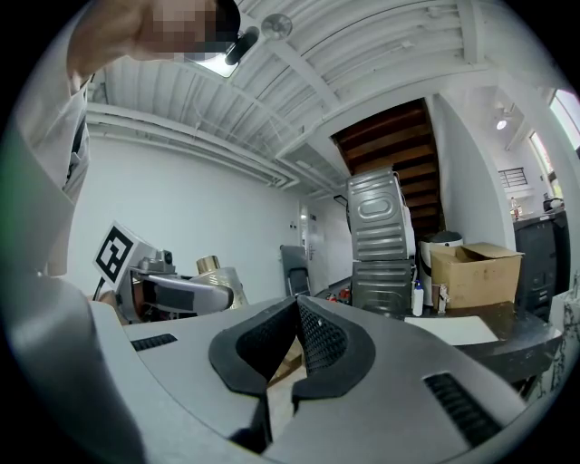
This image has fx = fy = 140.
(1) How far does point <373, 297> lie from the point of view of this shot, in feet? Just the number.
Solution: 3.3
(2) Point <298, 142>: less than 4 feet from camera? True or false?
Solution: false
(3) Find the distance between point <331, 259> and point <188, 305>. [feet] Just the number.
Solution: 11.8
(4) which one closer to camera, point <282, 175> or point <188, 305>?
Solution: point <188, 305>
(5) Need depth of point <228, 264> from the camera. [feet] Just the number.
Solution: 5.5
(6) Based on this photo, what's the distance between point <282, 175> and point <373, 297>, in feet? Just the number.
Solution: 7.1
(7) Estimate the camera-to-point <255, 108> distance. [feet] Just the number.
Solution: 4.1
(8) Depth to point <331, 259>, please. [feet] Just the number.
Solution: 11.4
